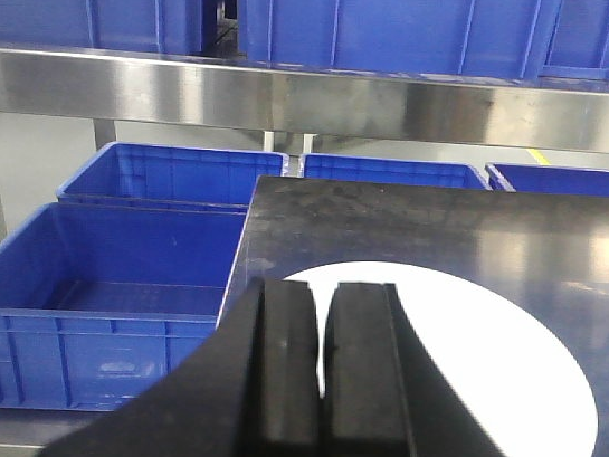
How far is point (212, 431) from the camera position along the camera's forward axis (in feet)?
0.219

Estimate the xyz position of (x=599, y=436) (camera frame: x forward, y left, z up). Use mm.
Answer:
(285, -147, -103)

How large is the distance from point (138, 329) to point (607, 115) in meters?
0.601

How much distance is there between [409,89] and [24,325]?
57.4 centimetres

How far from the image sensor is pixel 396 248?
0.441 meters

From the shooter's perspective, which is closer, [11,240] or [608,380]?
[608,380]

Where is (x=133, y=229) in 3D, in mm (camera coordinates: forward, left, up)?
(1040, 318, -1)

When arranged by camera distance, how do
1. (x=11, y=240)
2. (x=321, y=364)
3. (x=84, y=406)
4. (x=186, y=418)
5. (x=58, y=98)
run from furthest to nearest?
(x=11, y=240) > (x=84, y=406) > (x=58, y=98) > (x=321, y=364) > (x=186, y=418)

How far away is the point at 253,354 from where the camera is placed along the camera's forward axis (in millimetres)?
88

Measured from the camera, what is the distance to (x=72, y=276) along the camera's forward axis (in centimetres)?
107.5

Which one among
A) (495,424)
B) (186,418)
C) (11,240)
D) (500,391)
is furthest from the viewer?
(11,240)

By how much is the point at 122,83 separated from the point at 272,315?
469 millimetres

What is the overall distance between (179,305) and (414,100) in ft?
2.194

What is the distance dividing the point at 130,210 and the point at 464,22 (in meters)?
0.697

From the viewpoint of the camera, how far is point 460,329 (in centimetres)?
35.4

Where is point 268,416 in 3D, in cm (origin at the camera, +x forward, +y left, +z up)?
(8.4, 0.5, -2.7)

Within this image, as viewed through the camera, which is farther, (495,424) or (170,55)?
(170,55)

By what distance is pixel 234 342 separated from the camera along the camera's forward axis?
0.091 m

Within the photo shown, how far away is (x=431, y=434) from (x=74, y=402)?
83.6cm

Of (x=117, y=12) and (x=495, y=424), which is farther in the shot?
(x=117, y=12)

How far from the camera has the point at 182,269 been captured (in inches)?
42.43

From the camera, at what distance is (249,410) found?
0.077 meters

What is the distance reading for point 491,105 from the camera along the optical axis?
0.522 m
